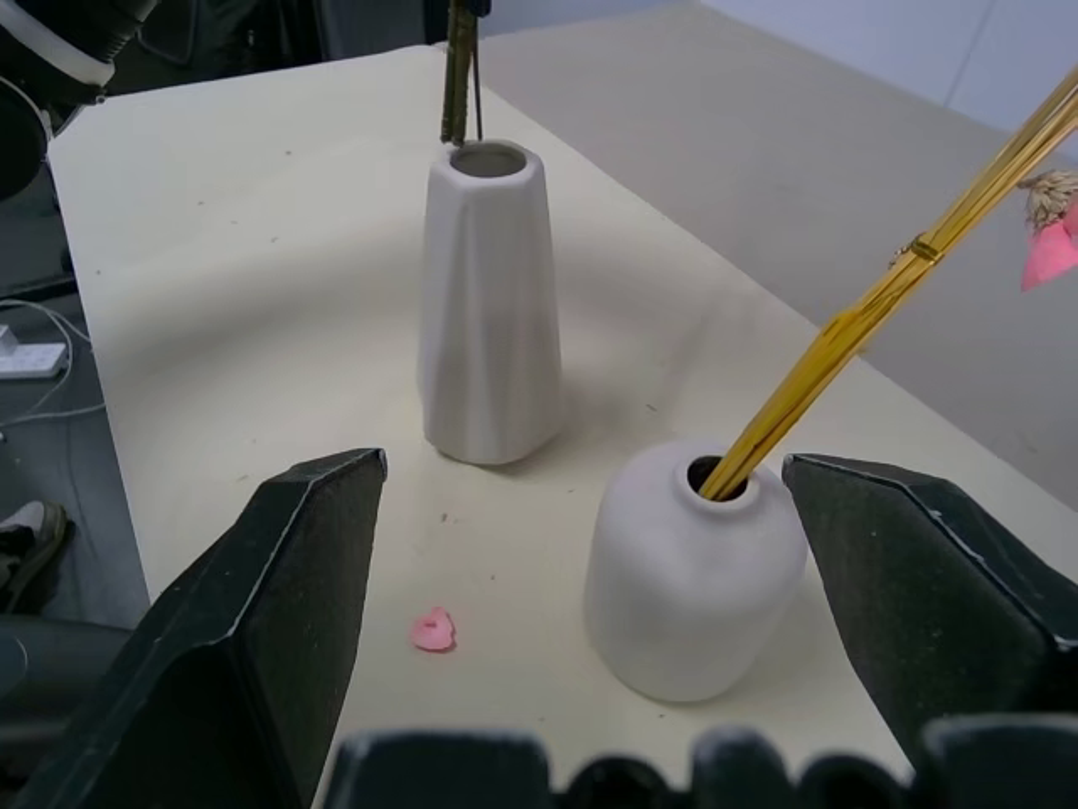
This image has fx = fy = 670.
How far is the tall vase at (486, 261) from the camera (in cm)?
29.8
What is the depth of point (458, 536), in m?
0.298
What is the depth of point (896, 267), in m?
0.169
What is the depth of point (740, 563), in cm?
19.9
